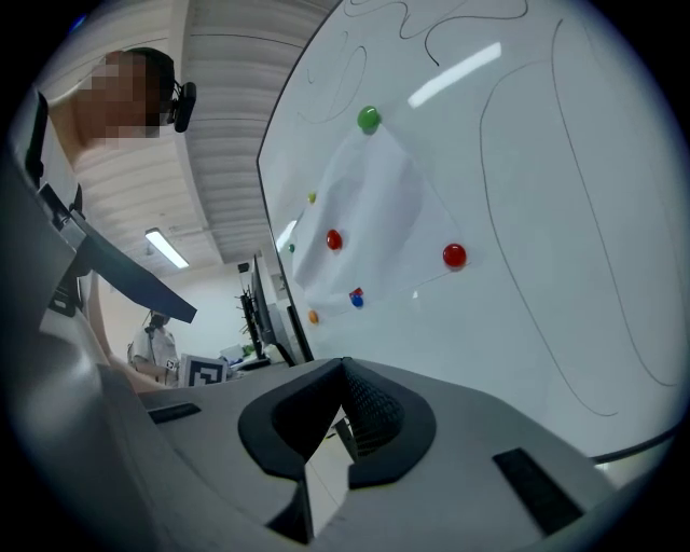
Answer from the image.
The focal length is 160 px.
Not the pixel distance, the real one: how far is point [406, 221] from point [457, 211]? In millimetres, please. Leave out the unit.
Answer: 51
depth check: point [286, 182] beyond point [262, 222]? True or false?
Answer: false
Farther one, point [457, 211] or point [412, 222]?
Answer: point [412, 222]
Find the real distance, not the image one, between point [412, 222] and point [262, 222]. In millimetres, please. Leave out the unit.
Answer: 3262
Estimate depth: point [193, 283]. In millimetres, please. Leave out the unit.
Answer: 2657
I need to know which of point [406, 221] and point [193, 272] is farther from the camera.
Answer: point [193, 272]
Calculate the distance from point [193, 283] to point [286, 182]. In millimetres, please. Leave out the unit.
Answer: 3801
